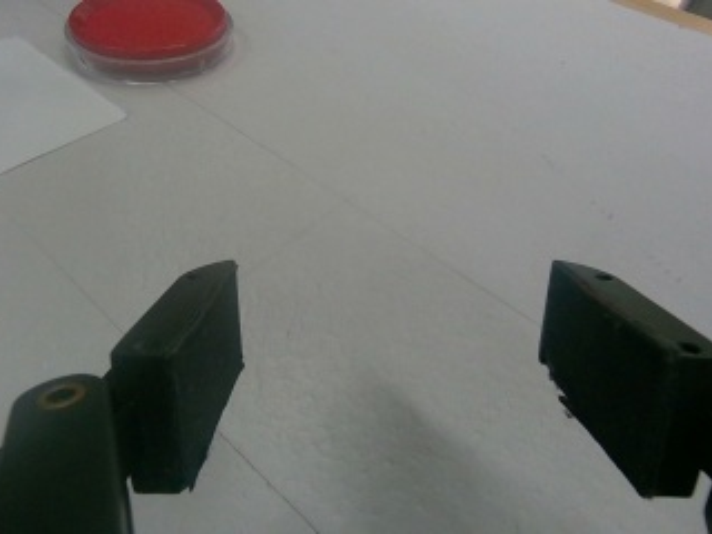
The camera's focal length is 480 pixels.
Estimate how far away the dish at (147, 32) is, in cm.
21.9
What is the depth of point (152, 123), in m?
0.208
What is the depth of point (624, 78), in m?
0.271
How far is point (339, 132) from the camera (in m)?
0.215
